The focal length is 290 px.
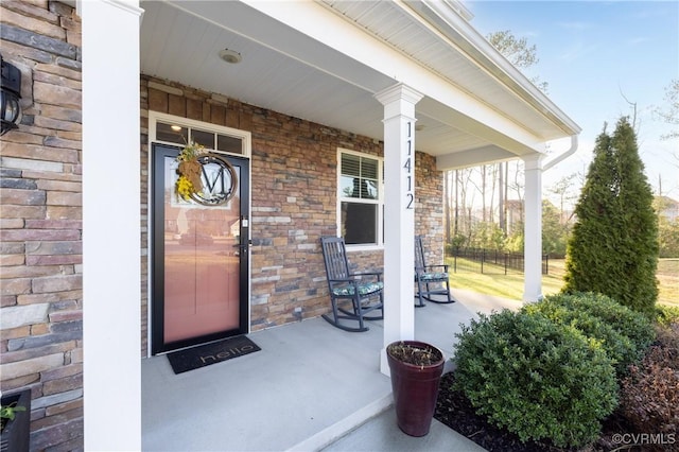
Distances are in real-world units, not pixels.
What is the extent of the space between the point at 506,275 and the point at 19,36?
9.41 m

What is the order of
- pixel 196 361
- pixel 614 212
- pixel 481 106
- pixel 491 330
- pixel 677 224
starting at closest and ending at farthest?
pixel 491 330 < pixel 196 361 < pixel 481 106 < pixel 614 212 < pixel 677 224

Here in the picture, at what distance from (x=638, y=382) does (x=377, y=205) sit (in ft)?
11.6

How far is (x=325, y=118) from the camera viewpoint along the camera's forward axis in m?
3.82

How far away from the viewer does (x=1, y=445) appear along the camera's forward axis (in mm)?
1067

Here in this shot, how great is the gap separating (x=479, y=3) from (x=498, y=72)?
1.35 meters

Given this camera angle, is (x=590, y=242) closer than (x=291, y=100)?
No

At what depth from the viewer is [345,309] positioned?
4.30 m

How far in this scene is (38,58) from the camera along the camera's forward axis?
1479 mm

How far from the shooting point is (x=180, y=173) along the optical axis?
286 centimetres

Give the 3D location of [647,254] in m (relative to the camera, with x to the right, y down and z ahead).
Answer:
(3.88, 0.35, 3.60)

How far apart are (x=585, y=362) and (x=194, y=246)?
338 cm

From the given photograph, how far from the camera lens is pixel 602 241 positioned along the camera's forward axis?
382 centimetres

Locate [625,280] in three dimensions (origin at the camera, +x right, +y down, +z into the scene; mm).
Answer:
(3635, 695, 3639)

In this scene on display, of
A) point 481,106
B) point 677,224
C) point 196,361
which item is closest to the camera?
point 196,361

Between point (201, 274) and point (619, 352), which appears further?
point (201, 274)

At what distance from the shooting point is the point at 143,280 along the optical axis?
269 centimetres

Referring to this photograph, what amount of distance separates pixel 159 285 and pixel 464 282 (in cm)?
637

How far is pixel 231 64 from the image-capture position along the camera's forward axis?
2533 millimetres

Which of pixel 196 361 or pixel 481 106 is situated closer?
pixel 196 361

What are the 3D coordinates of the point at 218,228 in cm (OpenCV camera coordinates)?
(-134, 3, 315)

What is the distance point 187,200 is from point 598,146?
211 inches

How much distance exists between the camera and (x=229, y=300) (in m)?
3.25
